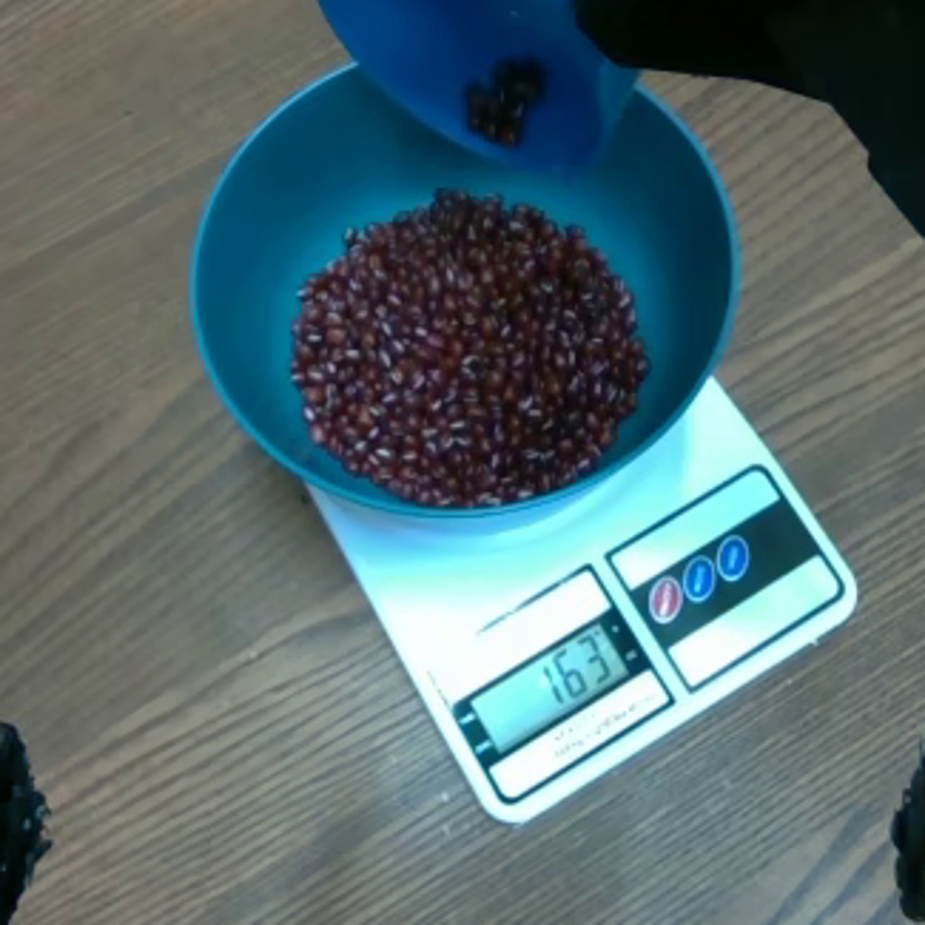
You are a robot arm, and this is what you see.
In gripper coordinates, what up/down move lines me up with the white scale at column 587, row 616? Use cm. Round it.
down 12
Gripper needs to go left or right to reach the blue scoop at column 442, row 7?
left
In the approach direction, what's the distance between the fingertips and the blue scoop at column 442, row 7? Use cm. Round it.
19
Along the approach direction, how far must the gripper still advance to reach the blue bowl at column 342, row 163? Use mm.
268
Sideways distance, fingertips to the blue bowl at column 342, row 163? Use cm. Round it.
left 5
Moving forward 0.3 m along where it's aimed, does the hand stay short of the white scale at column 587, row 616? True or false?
false
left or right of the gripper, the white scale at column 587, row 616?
right
